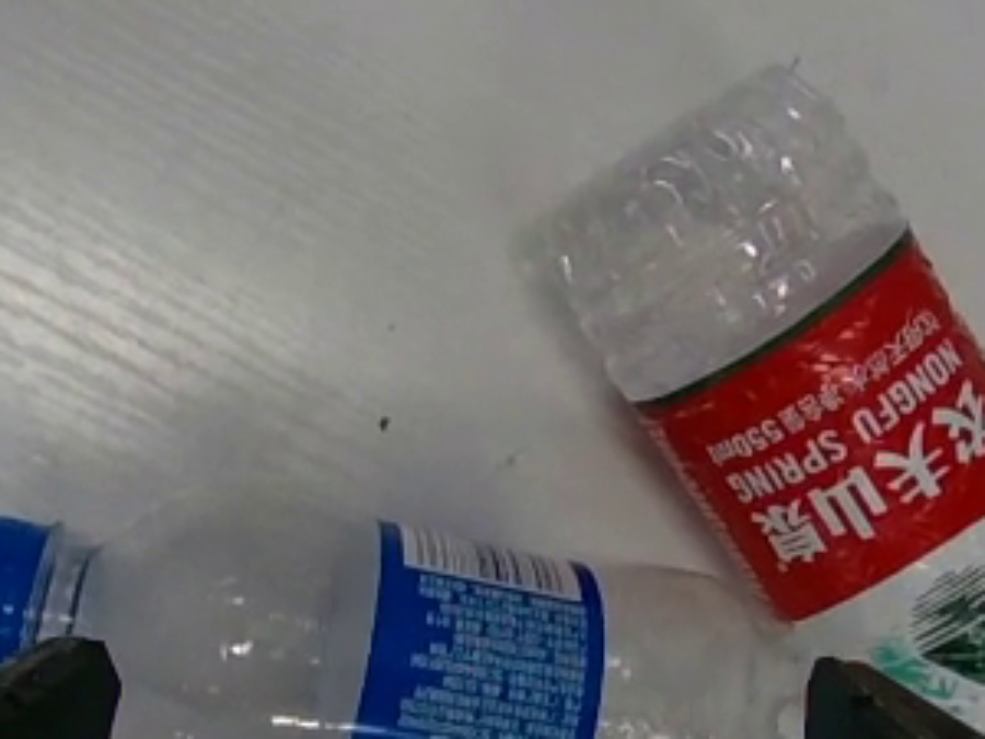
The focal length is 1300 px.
Moving the red-white label over to the blue-labelled bottle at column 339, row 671 requires a horizontal shift in the frame to the left.
Toward the blue-labelled bottle, the red-white label must move in the image in this vertical direction: down.
